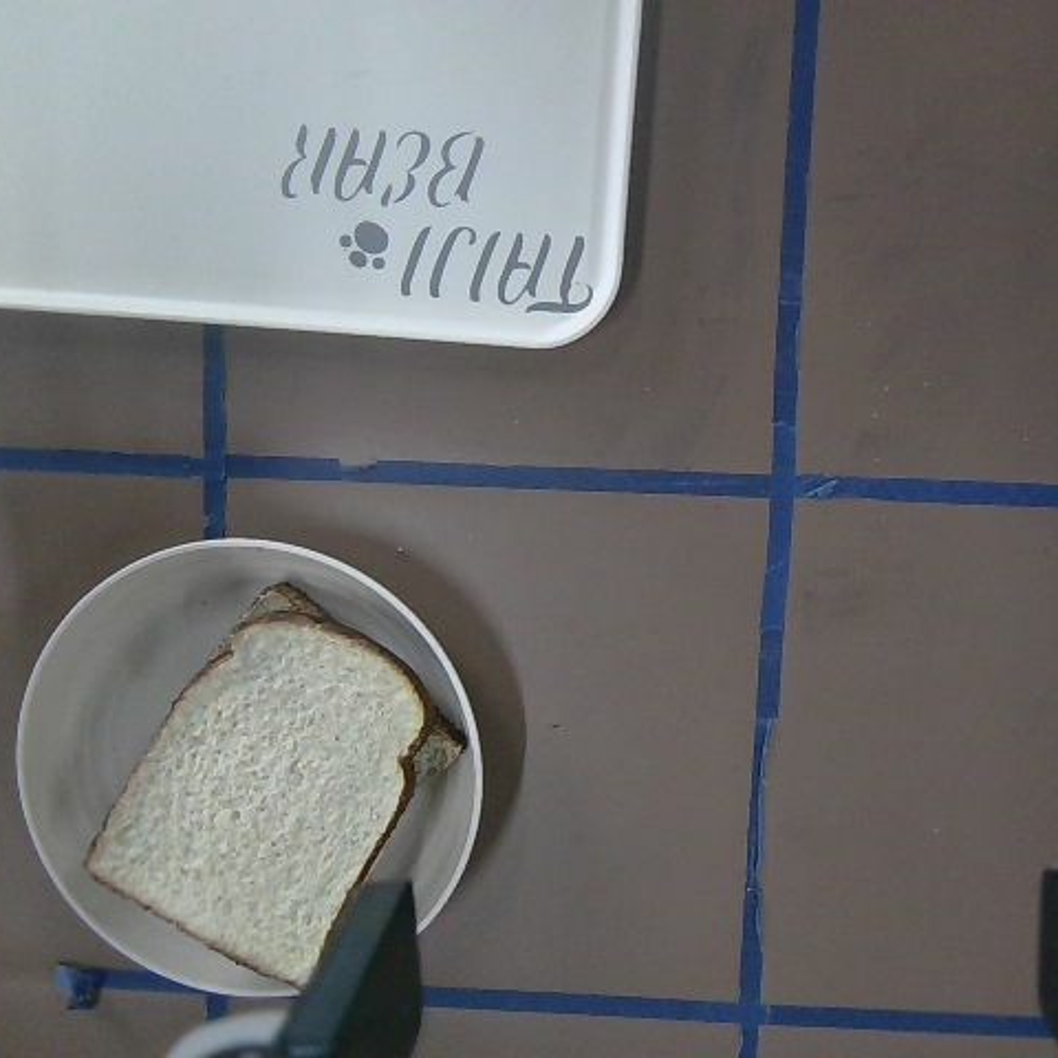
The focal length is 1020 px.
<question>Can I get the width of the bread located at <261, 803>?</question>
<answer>10.8 cm</answer>
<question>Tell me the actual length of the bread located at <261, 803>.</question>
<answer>15.7 cm</answer>
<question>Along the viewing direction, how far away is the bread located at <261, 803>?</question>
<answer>43.7 cm</answer>
